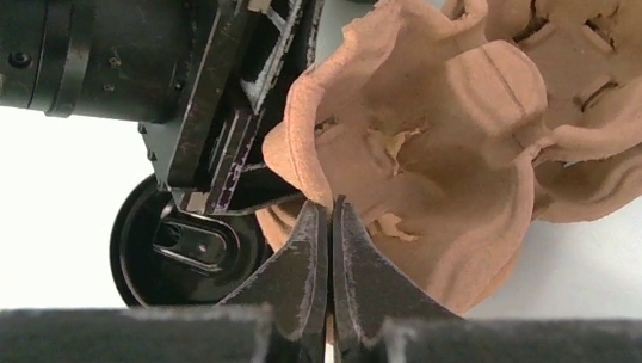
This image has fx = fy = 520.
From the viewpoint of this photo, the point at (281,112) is 192 millimetres away.
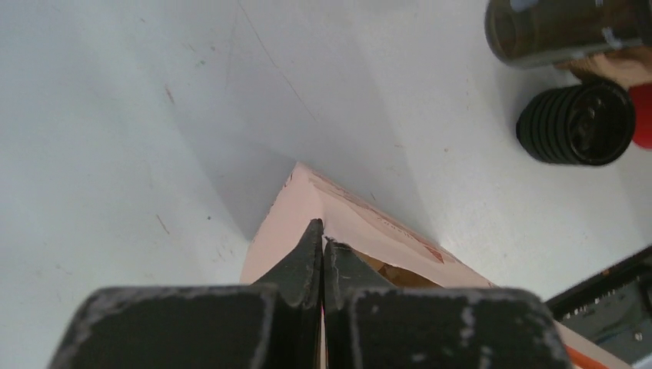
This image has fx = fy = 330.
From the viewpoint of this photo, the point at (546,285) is 441 millimetres away.
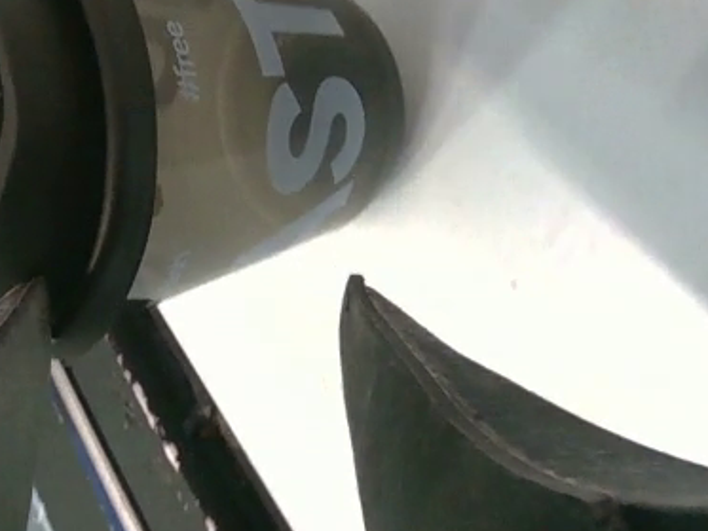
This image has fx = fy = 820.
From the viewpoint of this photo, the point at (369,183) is 206 millimetres away.
